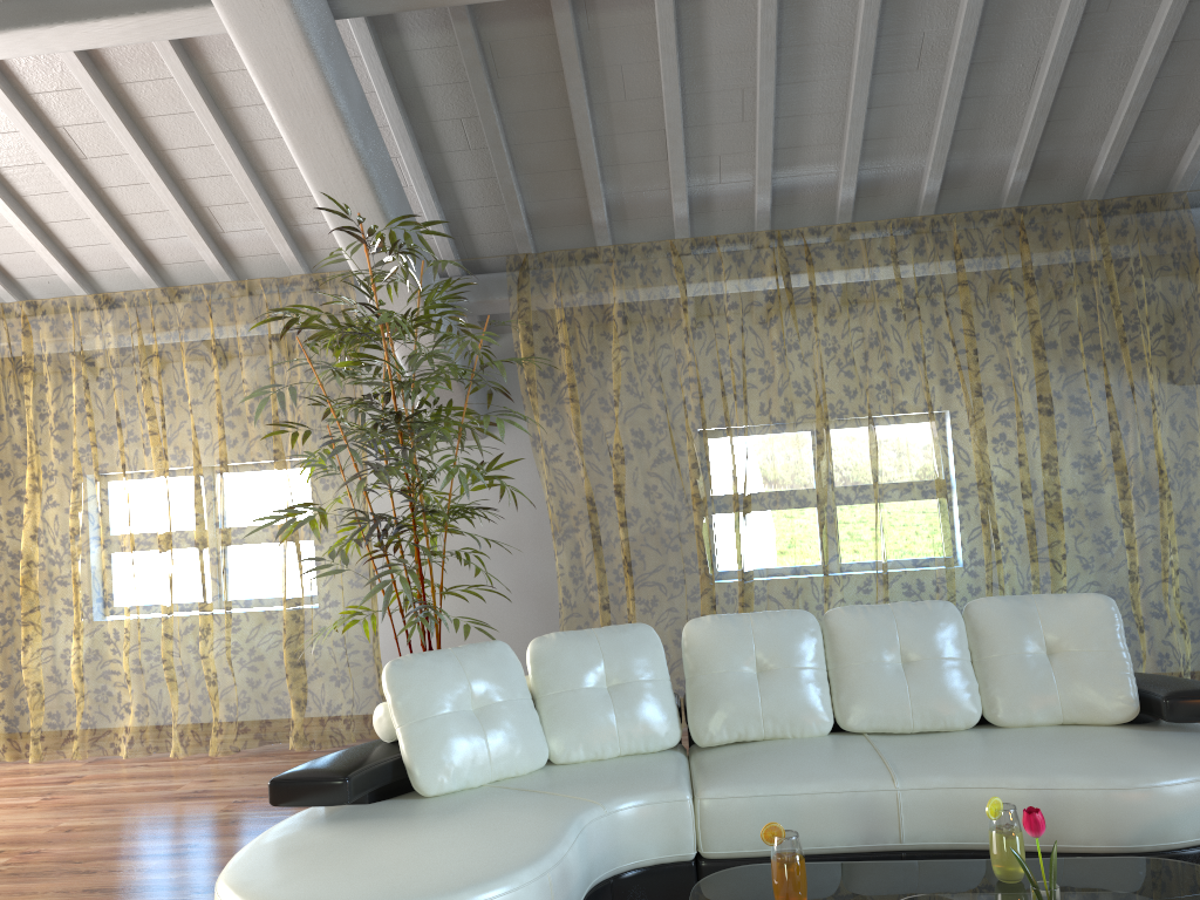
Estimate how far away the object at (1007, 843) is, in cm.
235.1
